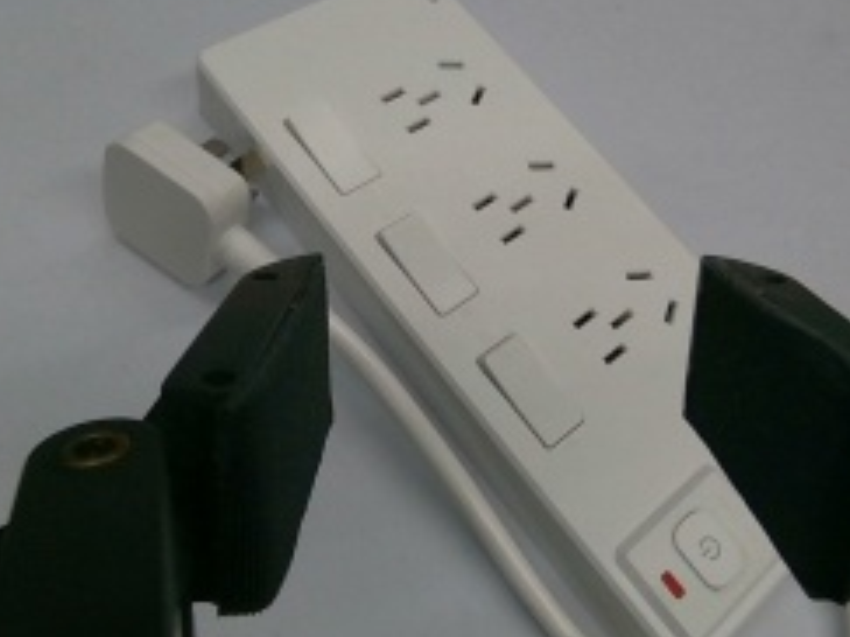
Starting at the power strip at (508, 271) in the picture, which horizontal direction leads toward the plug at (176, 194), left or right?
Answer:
left
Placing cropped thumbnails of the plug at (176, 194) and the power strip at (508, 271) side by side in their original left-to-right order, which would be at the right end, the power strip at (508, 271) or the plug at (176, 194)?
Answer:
the power strip
